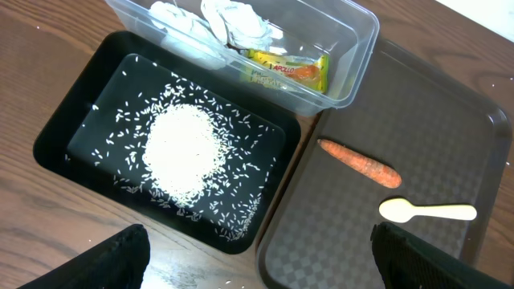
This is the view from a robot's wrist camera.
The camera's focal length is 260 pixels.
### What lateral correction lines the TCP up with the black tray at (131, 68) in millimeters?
173 left

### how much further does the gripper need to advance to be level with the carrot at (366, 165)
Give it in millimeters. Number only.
255

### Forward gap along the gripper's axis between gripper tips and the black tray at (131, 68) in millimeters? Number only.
290

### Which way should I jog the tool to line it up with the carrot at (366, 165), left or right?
right

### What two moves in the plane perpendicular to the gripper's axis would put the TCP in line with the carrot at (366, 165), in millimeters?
156 right, 121 down

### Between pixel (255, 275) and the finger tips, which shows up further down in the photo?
pixel (255, 275)

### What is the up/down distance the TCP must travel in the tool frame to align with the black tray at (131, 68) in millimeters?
10 up

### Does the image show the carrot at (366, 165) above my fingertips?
yes

